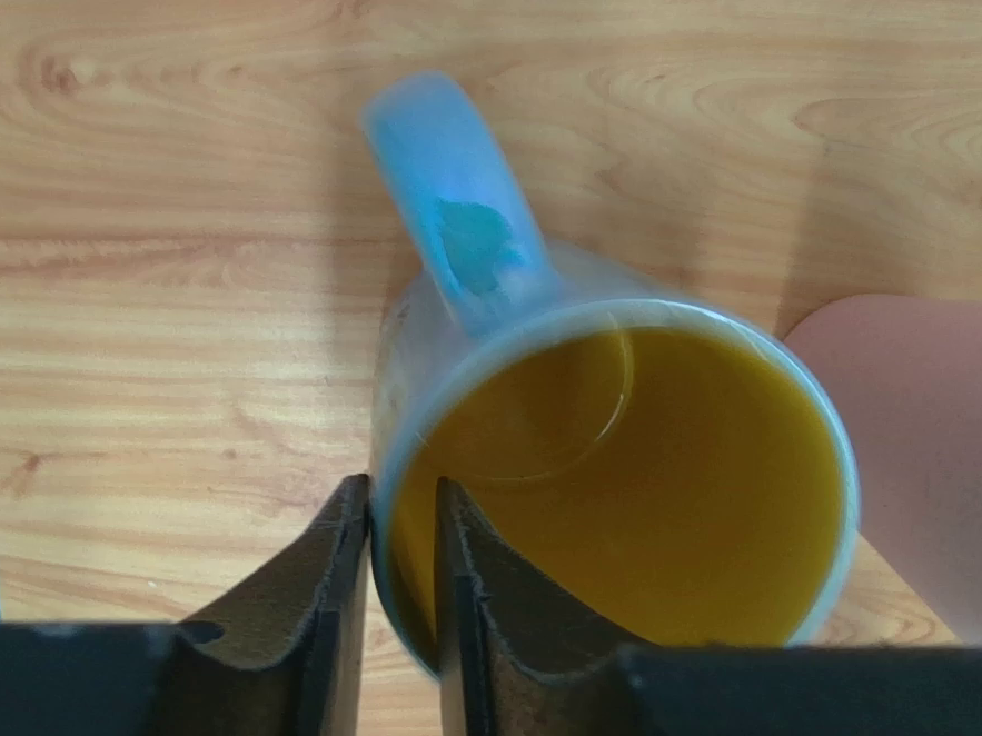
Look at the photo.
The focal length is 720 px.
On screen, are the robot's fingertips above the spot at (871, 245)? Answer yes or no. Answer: no
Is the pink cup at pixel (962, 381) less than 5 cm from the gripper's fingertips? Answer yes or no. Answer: no
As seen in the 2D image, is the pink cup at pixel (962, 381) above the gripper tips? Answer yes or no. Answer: yes
